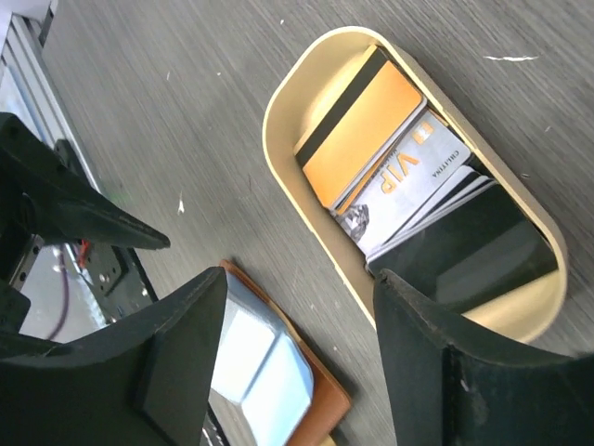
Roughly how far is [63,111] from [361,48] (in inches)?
16.86

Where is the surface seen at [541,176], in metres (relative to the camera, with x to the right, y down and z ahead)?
(0.126, -0.024, 0.202)

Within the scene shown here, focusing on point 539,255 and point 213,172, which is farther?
point 213,172

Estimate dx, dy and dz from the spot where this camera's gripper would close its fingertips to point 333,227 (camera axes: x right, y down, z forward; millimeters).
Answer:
(23, -17, 101)

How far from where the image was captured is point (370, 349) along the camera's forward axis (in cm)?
27.5

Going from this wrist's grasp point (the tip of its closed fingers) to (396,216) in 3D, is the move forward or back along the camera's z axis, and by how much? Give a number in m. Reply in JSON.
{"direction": "forward", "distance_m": 0.080}

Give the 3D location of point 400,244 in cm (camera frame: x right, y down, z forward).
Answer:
(6.0, 1.3, 22.9)

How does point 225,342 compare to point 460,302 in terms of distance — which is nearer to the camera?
point 460,302

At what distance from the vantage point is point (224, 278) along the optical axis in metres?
0.144

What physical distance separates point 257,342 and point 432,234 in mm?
164

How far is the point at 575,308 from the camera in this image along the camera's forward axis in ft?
0.651

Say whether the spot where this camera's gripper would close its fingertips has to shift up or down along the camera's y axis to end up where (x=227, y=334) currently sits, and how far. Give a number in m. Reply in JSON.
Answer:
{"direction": "down", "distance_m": 0.068}

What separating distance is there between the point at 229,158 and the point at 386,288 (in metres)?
0.241

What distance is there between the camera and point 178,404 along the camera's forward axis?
0.308ft

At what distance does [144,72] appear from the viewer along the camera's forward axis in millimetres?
395

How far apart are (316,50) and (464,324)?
0.187 m

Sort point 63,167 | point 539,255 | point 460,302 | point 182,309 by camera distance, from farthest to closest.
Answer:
point 63,167, point 460,302, point 539,255, point 182,309

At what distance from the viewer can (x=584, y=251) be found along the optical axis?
0.194 m

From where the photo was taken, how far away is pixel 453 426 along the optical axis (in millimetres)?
69

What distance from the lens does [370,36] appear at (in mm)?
211

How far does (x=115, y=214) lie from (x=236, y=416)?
0.223 m

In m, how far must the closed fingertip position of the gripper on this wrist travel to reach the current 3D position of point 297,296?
0.164

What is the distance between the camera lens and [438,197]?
214 mm

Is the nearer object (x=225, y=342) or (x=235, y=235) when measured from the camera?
(x=225, y=342)

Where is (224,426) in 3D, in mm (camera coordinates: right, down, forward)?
(-70, 196, 382)

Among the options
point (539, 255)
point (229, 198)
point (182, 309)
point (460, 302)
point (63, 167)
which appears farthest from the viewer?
point (229, 198)

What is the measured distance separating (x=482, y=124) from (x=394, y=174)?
0.054 m
